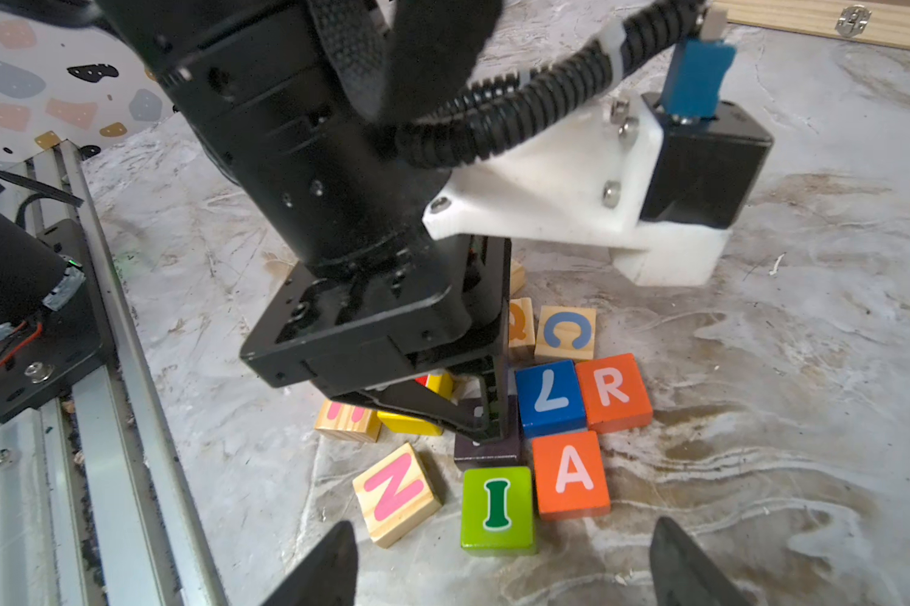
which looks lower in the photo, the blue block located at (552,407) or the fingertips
the fingertips
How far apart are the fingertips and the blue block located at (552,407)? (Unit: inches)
roughly 3.9 in
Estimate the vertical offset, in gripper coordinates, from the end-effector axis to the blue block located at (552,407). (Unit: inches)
1.4 in down
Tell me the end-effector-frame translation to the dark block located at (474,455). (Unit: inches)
0.6 in left, 2.0 in down, 3.0 in forward
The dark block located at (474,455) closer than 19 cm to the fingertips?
yes
